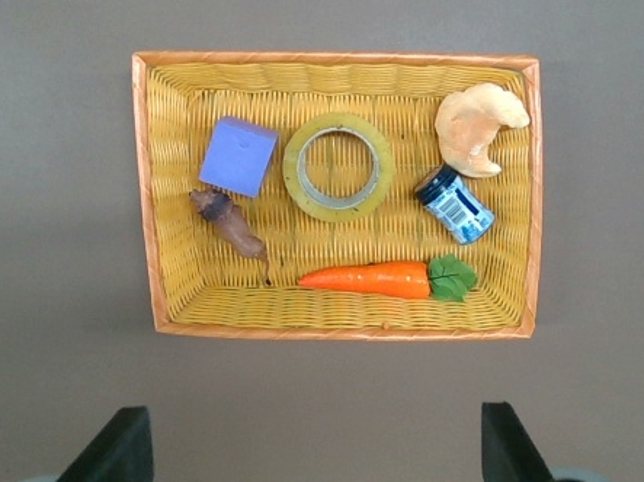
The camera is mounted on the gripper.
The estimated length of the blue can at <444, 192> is 0.080 m.
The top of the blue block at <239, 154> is 0.065 m above the table.
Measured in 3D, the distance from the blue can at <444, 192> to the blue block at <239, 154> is 0.209 m.
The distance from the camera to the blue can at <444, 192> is 0.578 m.
